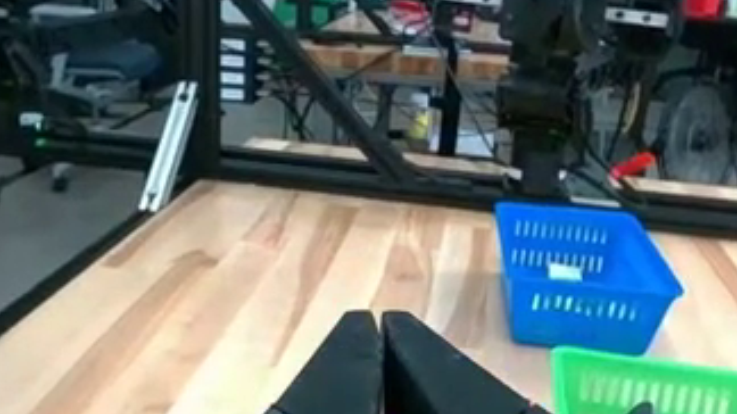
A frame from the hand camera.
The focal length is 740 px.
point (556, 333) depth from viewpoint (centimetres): 51.4
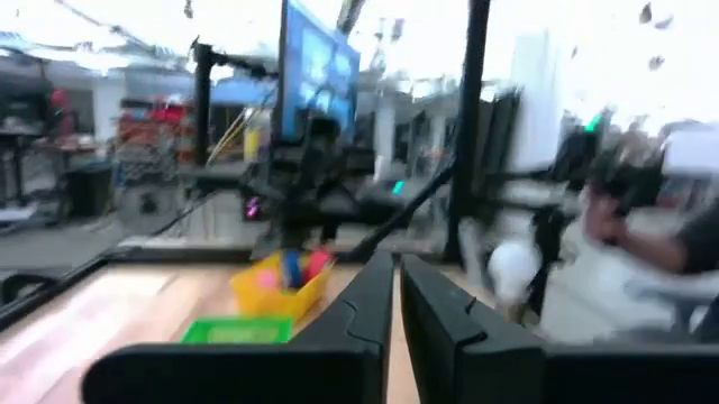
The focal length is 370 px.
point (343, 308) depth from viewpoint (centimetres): 7.1
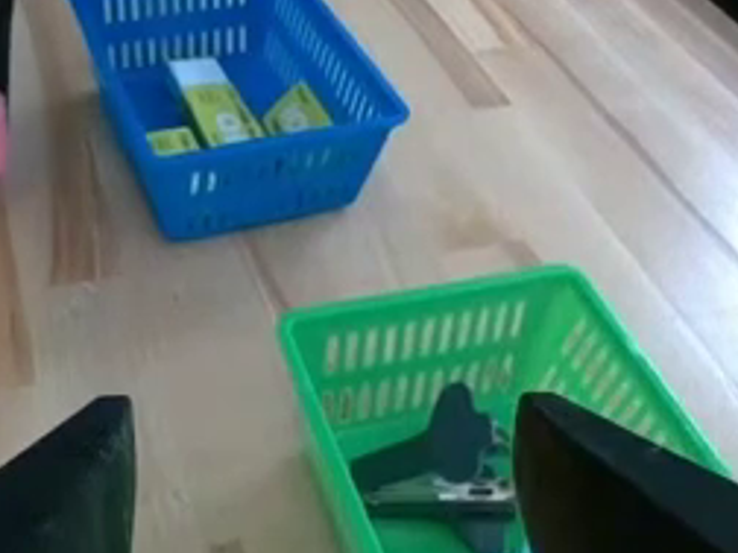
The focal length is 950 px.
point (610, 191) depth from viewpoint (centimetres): 47.5
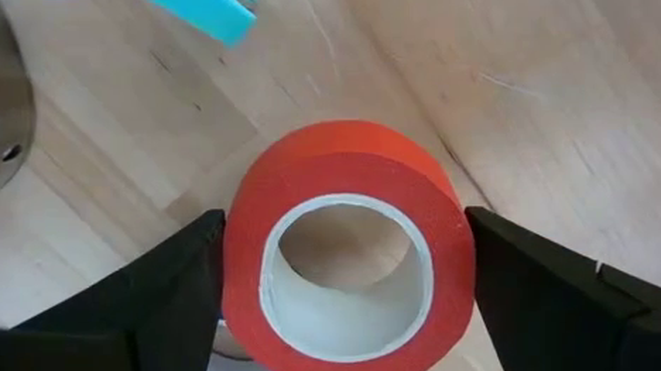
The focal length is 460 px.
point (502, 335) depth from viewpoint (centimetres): 9.1
